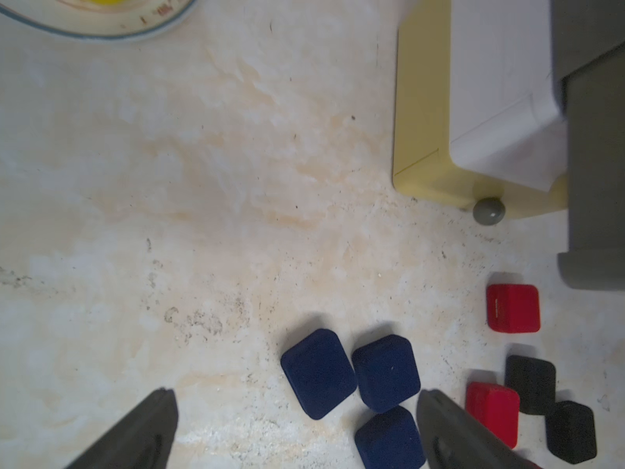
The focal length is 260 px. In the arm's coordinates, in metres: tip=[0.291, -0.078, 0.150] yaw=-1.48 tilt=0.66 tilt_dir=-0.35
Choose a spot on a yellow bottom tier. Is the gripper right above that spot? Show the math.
Yellow bottom tier: pixel (421, 122)
Going straight down, the gripper lands at: (237, 330)
Offset right in the image ≈ 0.166 m
Offset up in the image ≈ 0.184 m
Image right, in the arm's axes = (cos(yaw), sin(yaw)) = (cos(-1.48), sin(-1.48)) = (0.091, -0.996)
Image up, in the arm's axes = (-sin(yaw), cos(yaw)) = (0.996, 0.091)
Move = offset right × image right + offset up × image up = 0.166 × (0.091, -0.996) + 0.184 × (0.996, 0.091) = (0.198, -0.149) m
Goal = tip + move = (0.291, -0.078) + (0.198, -0.149) = (0.489, -0.227) m
Length of the move = √(0.198² + (-0.149)²) = 0.248 m
Lined up (within 0.02 m)? 0.248 ≥ 0.02, so no
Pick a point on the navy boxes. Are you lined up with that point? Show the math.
Navy boxes: pixel (317, 372)
Going straight down, the gripper lands at: (237, 330)
Offset right in the image ≈ 0.065 m
Offset up in the image ≈ -0.033 m
Image right, in the arm's axes = (cos(yaw), sin(yaw)) = (cos(-1.48), sin(-1.48)) = (0.091, -0.996)
Image up, in the arm's axes = (-sin(yaw), cos(yaw)) = (0.996, 0.091)
Move = offset right × image right + offset up × image up = 0.065 × (0.091, -0.996) + (-0.033) × (0.996, 0.091) = (-0.027, -0.068) m
Goal = tip + move = (0.291, -0.078) + (-0.027, -0.068) = (0.264, -0.146) m
Length of the move = √((-0.027)² + (-0.068)²) = 0.073 m
Lined up (within 0.02 m)? 0.073 ≥ 0.02, so no
